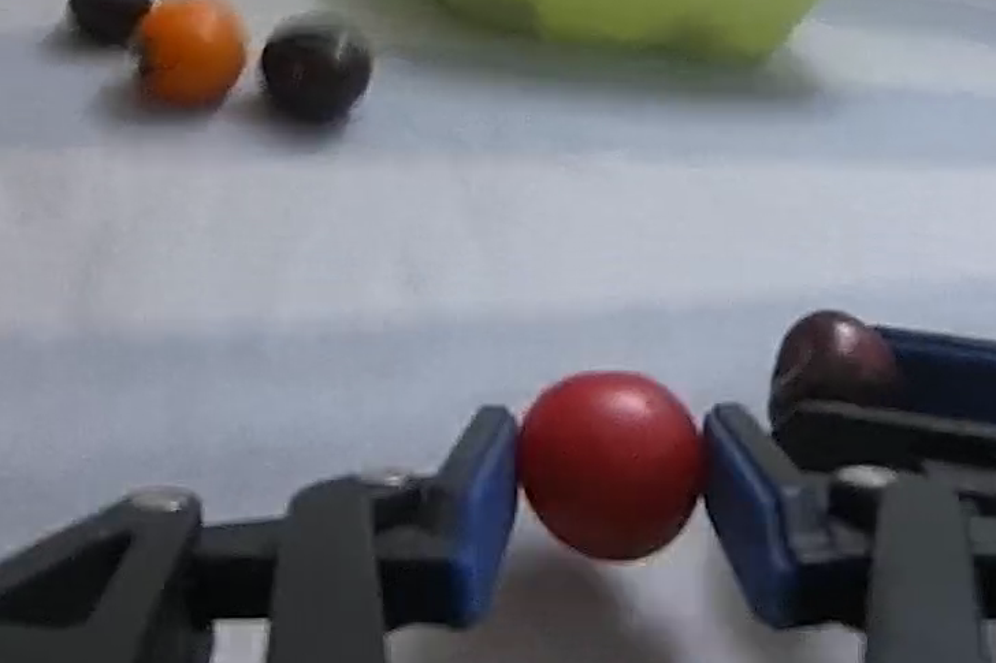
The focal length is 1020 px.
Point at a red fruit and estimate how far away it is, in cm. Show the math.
Location: (605, 442)
Opposite edges: (610, 372), (610, 561)
Apparent span = 561 − 372 = 189 px
Actual span ≈ 2.8 cm
Distance = focal length × actual span / apparent span = 1020 × 2.8 / 189 = 15.1 cm
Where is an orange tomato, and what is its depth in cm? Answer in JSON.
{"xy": [188, 41], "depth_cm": 23.8}
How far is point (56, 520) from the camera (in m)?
0.140
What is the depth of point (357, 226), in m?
0.229
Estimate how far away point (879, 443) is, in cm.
16.2
